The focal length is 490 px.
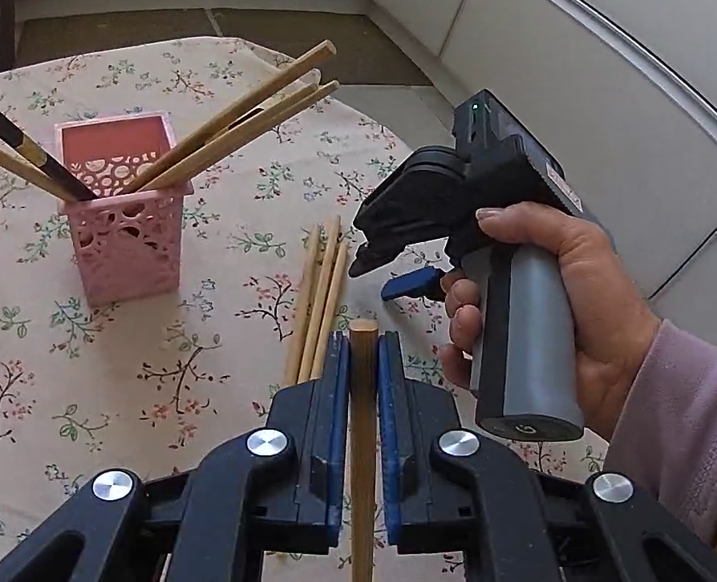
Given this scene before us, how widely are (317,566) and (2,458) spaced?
0.19 meters

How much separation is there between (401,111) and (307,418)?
1048 millimetres

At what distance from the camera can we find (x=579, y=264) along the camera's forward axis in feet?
0.63

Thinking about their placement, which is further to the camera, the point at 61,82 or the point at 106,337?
the point at 61,82

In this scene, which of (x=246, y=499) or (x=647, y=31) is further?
(x=647, y=31)

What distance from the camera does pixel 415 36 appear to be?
1.12 meters

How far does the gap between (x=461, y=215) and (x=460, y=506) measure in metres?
0.20

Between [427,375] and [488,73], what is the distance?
2.720ft

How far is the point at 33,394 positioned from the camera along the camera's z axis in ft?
0.82

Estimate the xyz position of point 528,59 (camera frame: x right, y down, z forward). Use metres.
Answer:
(0.334, -0.442, 0.845)

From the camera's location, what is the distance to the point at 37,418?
0.794 ft

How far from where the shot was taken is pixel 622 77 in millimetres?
685

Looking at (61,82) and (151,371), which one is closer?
(151,371)

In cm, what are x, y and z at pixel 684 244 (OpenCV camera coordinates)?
(52.0, -5.9, 66.6)

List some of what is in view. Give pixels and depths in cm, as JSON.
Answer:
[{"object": "pink perforated holder", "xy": [124, 216], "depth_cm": 24.3}, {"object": "single wooden chopstick", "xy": [363, 513], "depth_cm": 14.1}, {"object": "white cabinets", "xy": [608, 24], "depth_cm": 67.3}]

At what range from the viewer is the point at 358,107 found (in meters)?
1.00

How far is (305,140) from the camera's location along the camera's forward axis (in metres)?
0.47

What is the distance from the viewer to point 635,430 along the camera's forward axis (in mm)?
182
